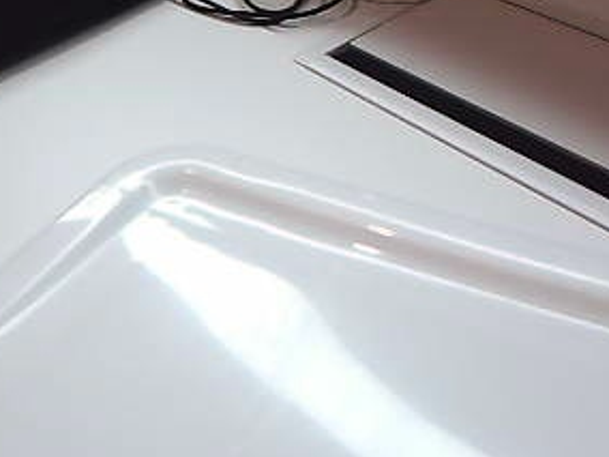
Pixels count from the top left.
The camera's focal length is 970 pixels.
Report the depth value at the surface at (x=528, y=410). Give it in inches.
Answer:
13.1 in
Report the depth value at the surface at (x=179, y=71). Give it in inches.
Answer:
20.8 in
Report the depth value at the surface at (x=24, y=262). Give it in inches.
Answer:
16.6 in
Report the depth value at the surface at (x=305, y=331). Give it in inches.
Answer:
14.6 in
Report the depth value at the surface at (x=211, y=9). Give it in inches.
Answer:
22.5 in
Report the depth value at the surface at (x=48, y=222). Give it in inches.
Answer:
17.5 in
